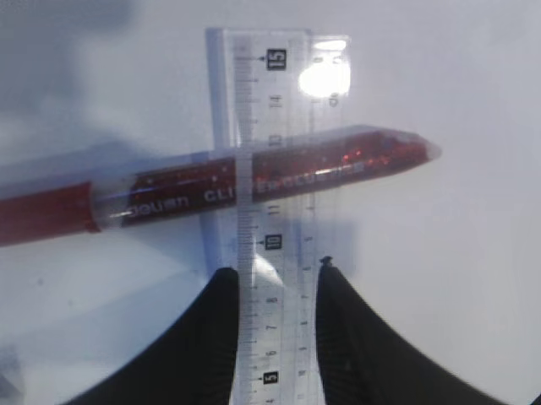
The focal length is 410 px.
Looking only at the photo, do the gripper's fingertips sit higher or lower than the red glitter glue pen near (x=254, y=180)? lower
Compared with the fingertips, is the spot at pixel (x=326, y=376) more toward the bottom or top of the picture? bottom
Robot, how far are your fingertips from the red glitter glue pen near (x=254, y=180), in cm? 3.5 cm
